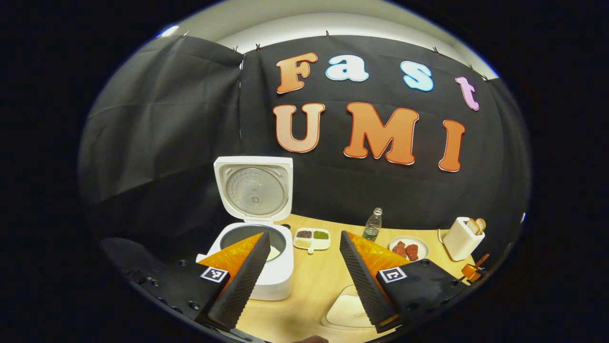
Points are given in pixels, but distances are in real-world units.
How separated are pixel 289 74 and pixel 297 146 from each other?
0.554 m

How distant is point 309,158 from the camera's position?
2.771 ft

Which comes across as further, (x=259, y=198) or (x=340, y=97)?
(x=340, y=97)

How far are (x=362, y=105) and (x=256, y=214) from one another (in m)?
0.731

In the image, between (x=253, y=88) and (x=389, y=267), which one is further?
(x=253, y=88)

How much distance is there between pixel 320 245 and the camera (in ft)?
1.852

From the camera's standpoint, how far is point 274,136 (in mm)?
939

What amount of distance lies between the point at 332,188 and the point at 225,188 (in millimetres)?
557

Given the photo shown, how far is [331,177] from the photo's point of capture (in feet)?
2.658

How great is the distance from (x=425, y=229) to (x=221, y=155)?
1.359m

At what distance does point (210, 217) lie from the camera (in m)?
0.800

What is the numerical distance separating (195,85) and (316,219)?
1.179 meters

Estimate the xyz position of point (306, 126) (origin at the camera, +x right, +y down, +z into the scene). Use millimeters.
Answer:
(8, -298, 806)

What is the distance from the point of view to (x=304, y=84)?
0.749 metres

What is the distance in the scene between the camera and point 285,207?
476mm

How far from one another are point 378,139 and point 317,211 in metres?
0.578

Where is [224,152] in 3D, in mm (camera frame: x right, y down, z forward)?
(-532, -162, 898)

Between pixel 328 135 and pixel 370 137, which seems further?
pixel 328 135

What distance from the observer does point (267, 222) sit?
19.98 inches

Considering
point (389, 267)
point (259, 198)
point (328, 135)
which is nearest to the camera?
point (389, 267)

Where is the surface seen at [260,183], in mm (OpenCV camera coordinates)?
(-135, 32, 441)

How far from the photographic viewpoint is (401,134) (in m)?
0.601

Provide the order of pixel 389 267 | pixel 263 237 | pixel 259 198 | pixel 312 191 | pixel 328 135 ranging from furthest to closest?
1. pixel 312 191
2. pixel 328 135
3. pixel 259 198
4. pixel 263 237
5. pixel 389 267
